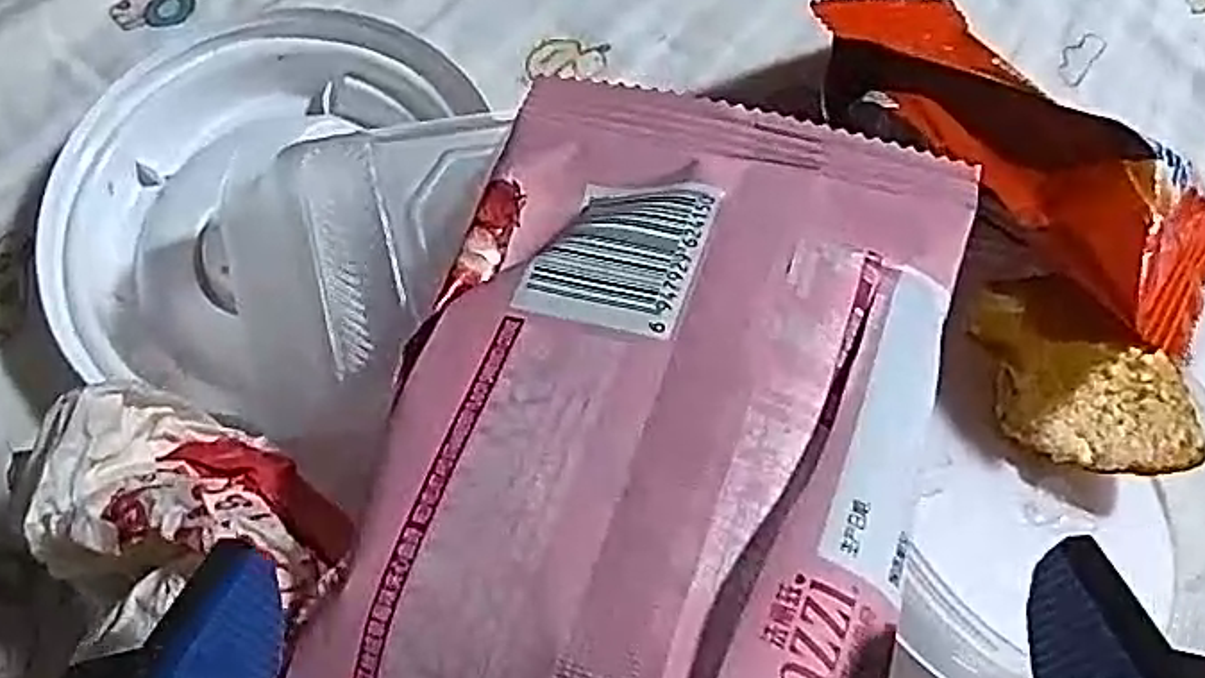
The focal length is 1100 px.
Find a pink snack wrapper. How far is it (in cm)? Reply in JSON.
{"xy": [594, 662], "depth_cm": 11.6}
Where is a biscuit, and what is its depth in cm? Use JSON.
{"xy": [1100, 403], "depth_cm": 19.7}
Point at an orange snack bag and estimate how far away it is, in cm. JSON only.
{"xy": [1080, 185], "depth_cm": 18.5}
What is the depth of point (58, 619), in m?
0.175
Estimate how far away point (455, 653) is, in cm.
11.8
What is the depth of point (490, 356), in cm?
14.6
